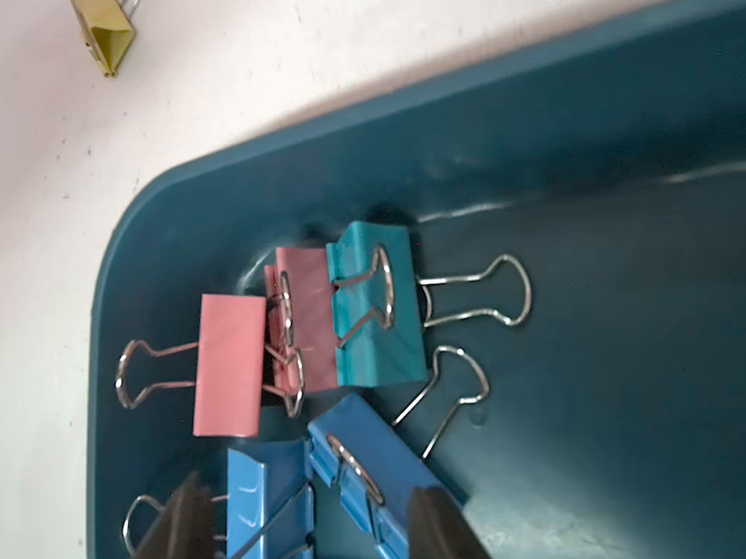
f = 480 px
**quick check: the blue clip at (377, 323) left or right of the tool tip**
right

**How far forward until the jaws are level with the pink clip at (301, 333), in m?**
0.084

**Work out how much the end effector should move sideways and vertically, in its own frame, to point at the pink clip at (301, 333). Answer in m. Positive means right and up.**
-0.008, -0.021

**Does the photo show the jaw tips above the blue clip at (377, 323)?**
no

